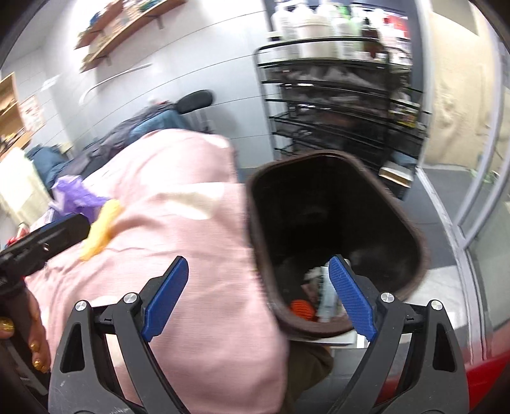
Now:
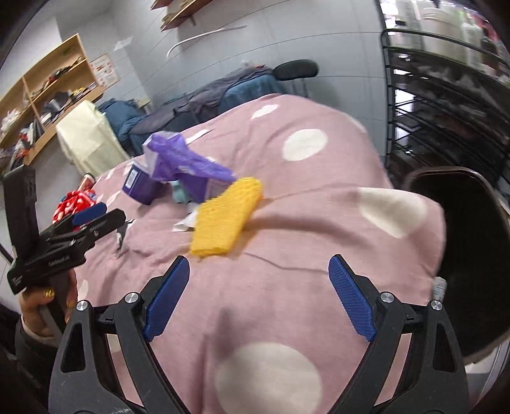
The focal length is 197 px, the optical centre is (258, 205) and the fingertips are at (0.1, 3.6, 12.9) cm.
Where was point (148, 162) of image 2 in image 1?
[58, 201]
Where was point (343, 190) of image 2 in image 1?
[155, 194]
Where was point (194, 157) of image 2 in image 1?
[85, 192]
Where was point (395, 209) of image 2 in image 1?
[192, 198]
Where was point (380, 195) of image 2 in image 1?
[180, 190]
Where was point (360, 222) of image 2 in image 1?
[161, 212]
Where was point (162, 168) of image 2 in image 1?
[68, 204]
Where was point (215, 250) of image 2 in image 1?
[91, 251]
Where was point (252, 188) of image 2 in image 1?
[111, 206]
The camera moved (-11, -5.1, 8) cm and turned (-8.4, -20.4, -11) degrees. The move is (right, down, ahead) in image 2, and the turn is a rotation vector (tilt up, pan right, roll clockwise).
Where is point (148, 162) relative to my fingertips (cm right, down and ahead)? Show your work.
Match in image 1: (58, 201)
Lens distortion: too large to triangulate
Depth by eye ≈ 25.8 cm
Right of the camera ≈ -16.7 cm
Down from the camera ≈ -6.5 cm
From the fingertips = (right, down, depth) - fingertips = (-16.7, -6.5, 25.8) - (0.1, 3.6, 12.9) = (-16.8, -10.1, 12.9) cm
Between the fingers? no
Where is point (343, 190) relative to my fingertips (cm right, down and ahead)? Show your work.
Match in image 1: (155, 194)
Lens distortion: too large to triangulate
Depth by eye ≈ 15.9 cm
Right of the camera ≈ 7.4 cm
Down from the camera ≈ -1.3 cm
From the fingertips = (right, down, depth) - fingertips = (7.4, -1.3, 15.9) - (0.1, 3.6, 12.9) = (7.3, -4.9, 3.0) cm
Between the fingers? no
